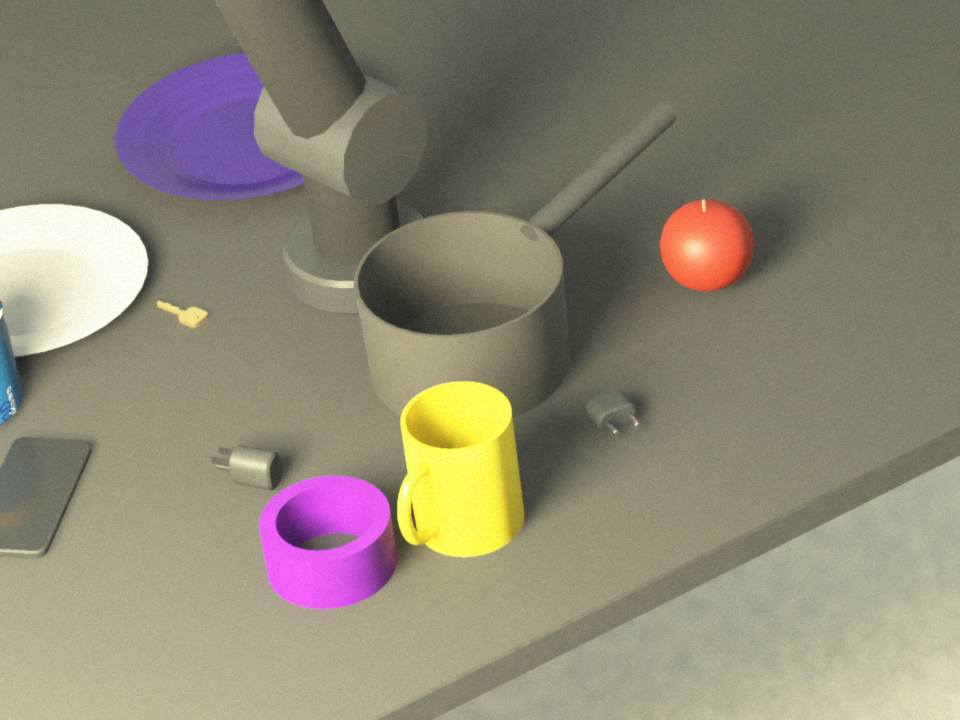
Question: distance the charger at pixel (612, 411) and the point at (171, 485)
Report lengths in metres. Digits only.
Answer: 0.36

Question: distance the mug at pixel (460, 470) and the phone at pixel (37, 492)
Report lengths in metres. Digits only.
Answer: 0.37

Question: distance the point at (228, 91) and the point at (307, 14)
Report lengths in metres. Digits only.
Answer: 0.47

Question: distance the point at (272, 565) and the point at (629, 573)
Report lengths in metres. Digits only.
Answer: 0.27

Question: distance the point at (910, 691) and the point at (372, 329)
Report lengths in metres. Digits only.
Answer: 0.91

Question: The phone at pixel (37, 492): more than 4 m from the lens or not?
Answer: No.

